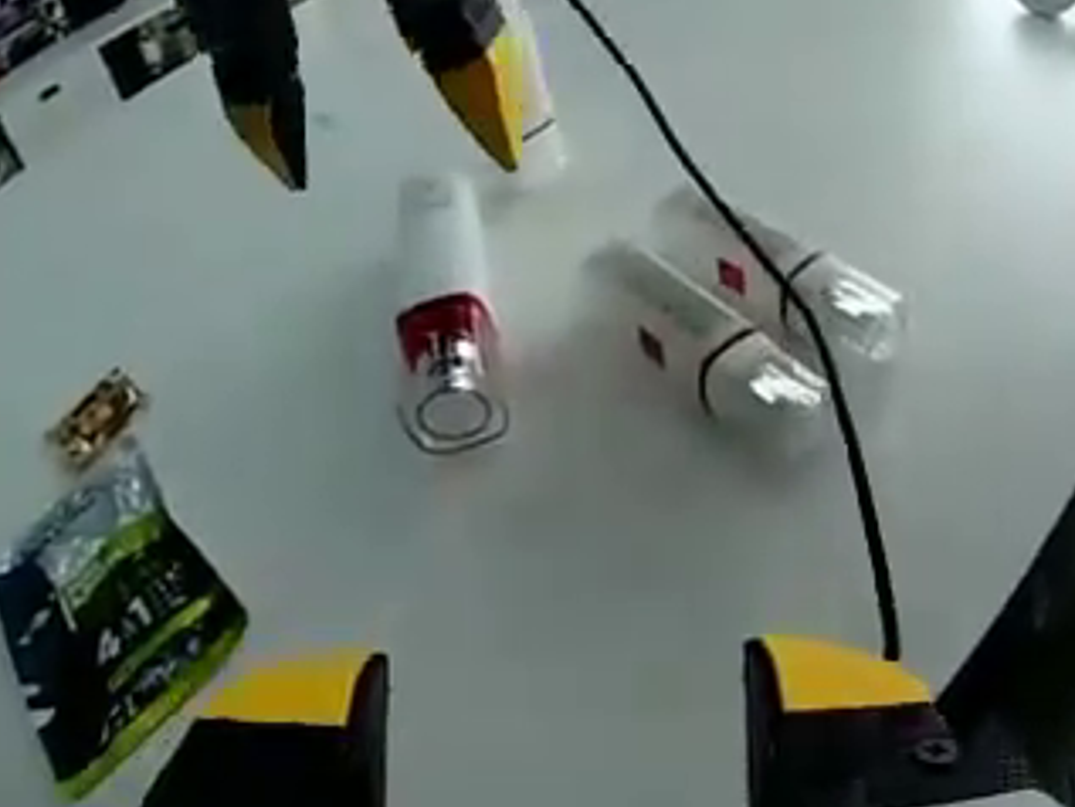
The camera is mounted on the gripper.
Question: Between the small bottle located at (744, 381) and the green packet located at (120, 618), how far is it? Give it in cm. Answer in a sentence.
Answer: The estimated distance from the small bottle located at (744, 381) to the green packet located at (120, 618) is 26 cm.

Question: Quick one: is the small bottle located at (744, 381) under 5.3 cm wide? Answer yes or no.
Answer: yes

